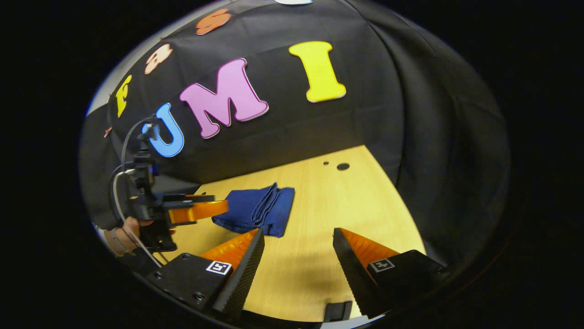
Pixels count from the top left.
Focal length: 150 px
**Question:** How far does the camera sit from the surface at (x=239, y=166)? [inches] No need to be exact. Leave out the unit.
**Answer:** 30

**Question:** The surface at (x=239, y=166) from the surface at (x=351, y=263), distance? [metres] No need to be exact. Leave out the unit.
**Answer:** 0.75

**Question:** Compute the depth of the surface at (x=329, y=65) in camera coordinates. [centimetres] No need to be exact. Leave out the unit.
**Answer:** 46

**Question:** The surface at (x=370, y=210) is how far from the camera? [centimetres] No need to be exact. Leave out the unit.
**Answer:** 35

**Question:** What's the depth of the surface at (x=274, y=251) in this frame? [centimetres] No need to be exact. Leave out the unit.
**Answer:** 35

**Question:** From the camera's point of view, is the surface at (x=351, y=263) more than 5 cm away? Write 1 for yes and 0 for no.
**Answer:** 1

